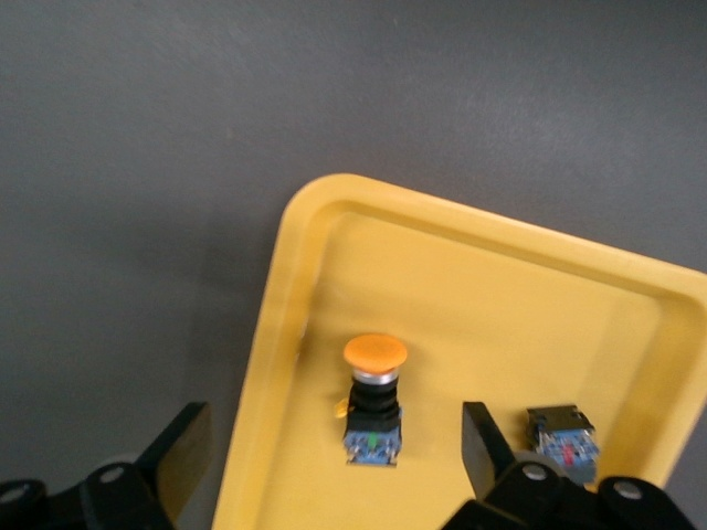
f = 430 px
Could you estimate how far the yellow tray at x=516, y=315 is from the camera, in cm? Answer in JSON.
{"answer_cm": 27.2}
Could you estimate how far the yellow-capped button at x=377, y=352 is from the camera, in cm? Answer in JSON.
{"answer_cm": 26.0}
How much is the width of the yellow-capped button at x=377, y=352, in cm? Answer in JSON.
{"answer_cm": 3.8}
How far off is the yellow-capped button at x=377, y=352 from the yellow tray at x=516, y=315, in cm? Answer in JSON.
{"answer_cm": 9.3}
